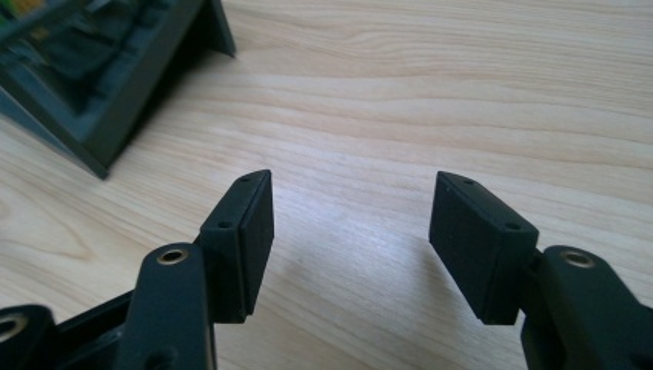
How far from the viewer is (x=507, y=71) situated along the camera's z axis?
0.523 ft

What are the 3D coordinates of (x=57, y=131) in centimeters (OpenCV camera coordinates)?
(-9.7, -1.9, 12.1)

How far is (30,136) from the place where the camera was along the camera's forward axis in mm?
162

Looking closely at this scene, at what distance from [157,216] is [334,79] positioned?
0.335ft

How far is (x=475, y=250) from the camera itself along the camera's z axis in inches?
3.08

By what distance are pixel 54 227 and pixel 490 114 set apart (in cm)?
18.7

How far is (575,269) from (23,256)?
176 mm

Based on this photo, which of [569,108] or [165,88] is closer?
[569,108]

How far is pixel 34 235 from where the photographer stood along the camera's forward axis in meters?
0.132

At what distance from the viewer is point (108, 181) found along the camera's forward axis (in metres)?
0.144

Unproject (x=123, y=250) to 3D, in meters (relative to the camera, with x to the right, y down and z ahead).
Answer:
(-0.076, 0.025, 0.125)

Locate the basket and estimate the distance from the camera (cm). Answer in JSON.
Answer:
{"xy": [116, 85], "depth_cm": 13.8}

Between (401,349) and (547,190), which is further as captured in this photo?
(547,190)

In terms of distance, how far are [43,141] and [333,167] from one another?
13.3cm

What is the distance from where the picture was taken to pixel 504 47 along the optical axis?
0.554 ft

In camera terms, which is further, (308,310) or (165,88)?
(165,88)

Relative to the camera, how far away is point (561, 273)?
0.201 ft

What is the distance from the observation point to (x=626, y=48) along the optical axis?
0.160 meters
